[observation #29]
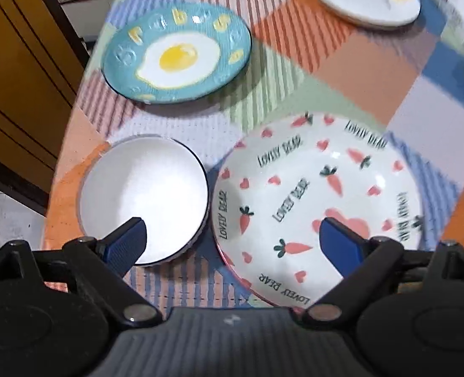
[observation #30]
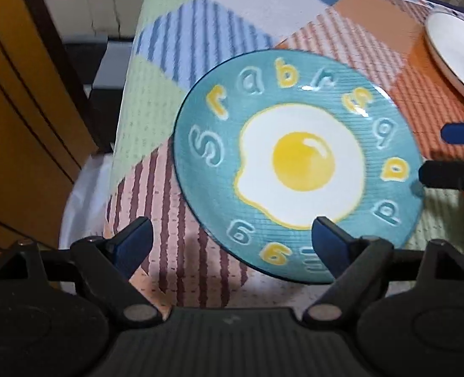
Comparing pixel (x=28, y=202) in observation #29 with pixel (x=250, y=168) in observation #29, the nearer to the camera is pixel (x=250, y=168) in observation #29.
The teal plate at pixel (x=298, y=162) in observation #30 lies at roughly 24.6 cm from the camera.
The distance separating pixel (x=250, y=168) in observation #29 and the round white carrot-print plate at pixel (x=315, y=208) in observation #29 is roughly 7.6 cm.
